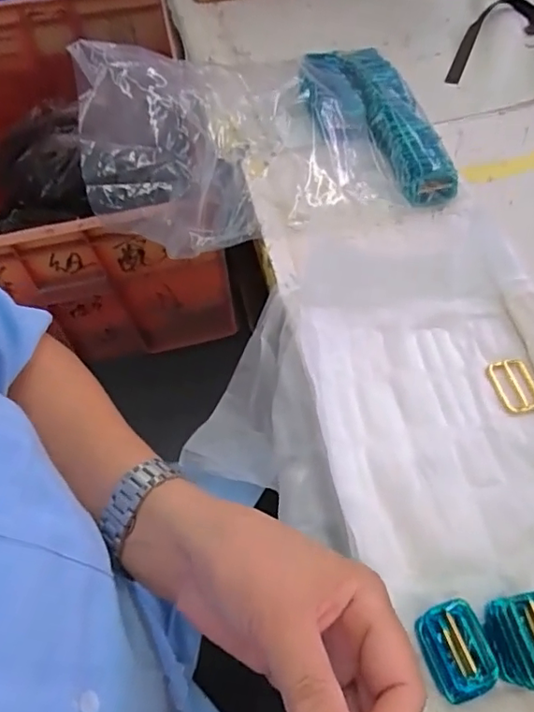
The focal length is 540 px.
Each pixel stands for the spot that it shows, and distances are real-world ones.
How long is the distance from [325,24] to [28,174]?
1.018m

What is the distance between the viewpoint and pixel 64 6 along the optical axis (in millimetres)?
1405

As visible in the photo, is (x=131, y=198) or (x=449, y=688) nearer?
(x=449, y=688)

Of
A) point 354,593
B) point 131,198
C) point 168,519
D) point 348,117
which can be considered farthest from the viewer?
point 348,117

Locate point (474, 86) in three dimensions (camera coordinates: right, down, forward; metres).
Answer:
(0.240, -0.311, 0.607)

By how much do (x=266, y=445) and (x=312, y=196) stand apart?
9.34 inches

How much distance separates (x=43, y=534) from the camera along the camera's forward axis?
0.795ft

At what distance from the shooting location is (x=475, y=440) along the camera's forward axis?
388 millimetres

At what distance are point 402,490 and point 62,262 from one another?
2.768 ft

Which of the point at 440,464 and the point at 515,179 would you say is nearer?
the point at 440,464

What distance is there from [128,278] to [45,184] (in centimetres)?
54.5

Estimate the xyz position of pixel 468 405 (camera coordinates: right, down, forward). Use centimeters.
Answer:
(15.3, 3.7, 40.5)

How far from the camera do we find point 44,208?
1.449 m

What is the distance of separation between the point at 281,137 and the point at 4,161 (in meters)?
1.197

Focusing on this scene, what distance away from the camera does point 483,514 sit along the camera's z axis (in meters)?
0.362

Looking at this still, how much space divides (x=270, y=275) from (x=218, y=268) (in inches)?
25.82

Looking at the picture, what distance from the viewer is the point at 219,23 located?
0.708 meters

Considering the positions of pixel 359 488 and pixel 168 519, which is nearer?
pixel 168 519

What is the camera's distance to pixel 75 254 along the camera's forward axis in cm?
100.3

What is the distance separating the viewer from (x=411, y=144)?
0.527 meters

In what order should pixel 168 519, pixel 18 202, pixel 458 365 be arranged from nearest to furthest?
pixel 168 519, pixel 458 365, pixel 18 202

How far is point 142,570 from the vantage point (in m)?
0.298

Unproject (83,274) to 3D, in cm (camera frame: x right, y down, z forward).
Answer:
(-35.0, -15.7, 105.4)
